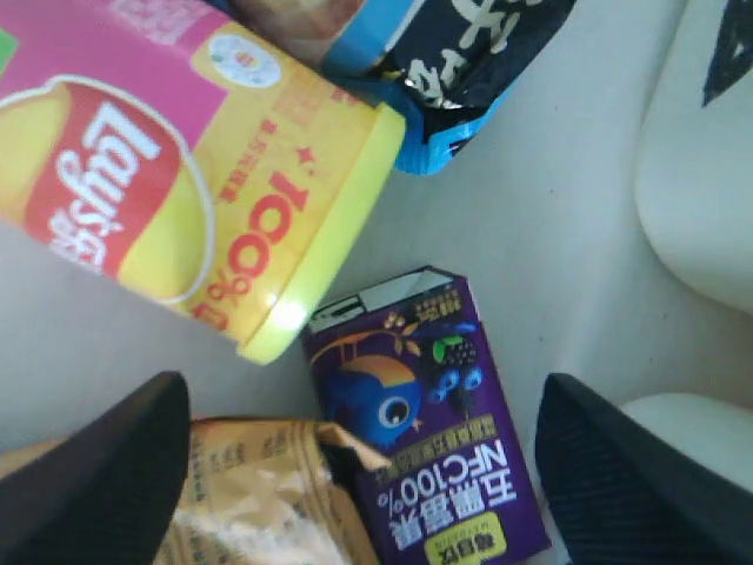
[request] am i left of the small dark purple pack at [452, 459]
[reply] yes
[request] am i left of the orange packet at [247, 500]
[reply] no
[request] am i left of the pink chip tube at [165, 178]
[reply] no
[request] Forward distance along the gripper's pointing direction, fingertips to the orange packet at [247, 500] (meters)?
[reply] 0.007 m
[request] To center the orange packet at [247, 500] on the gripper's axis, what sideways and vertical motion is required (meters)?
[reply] left 0.029 m and down 0.030 m
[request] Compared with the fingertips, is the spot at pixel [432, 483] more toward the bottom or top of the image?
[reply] bottom
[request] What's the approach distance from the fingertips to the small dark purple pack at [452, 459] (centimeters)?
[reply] 3.0 cm
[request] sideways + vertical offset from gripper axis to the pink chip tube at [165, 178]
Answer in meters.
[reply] left 0.039 m and up 0.047 m
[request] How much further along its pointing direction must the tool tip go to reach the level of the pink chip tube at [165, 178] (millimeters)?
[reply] 7 mm
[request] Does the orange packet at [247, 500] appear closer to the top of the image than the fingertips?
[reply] no
